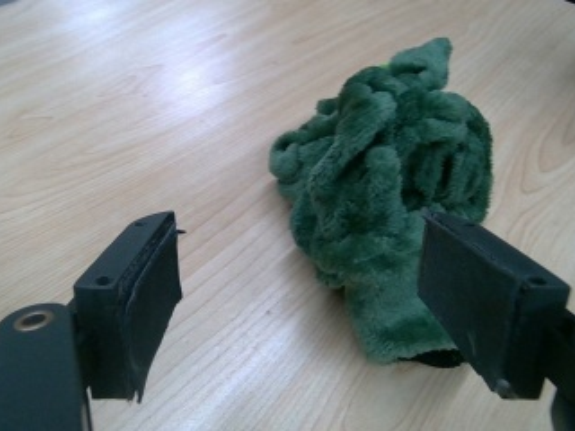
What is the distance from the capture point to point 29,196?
0.227m

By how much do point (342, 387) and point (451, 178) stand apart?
0.349 feet

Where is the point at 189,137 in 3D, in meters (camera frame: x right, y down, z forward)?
(-0.069, -0.055, 0.268)

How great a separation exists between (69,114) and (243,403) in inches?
9.23

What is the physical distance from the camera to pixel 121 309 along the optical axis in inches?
2.64

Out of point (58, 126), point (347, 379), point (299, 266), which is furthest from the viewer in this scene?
point (58, 126)

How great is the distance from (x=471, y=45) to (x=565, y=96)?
0.291ft

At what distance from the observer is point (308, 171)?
0.203 metres

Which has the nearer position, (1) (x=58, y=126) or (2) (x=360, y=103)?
(2) (x=360, y=103)

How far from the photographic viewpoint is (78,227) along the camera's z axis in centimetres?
21.7

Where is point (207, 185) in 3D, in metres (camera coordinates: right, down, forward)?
(-0.051, -0.019, 0.243)

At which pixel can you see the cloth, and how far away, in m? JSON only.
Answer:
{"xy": [385, 193], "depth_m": 0.156}

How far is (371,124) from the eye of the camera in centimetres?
15.7

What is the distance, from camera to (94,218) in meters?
0.222

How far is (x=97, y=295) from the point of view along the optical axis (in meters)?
0.065

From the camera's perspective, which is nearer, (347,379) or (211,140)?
(347,379)

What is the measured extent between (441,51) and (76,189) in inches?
8.79

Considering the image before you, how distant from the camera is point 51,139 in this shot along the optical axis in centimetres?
25.7
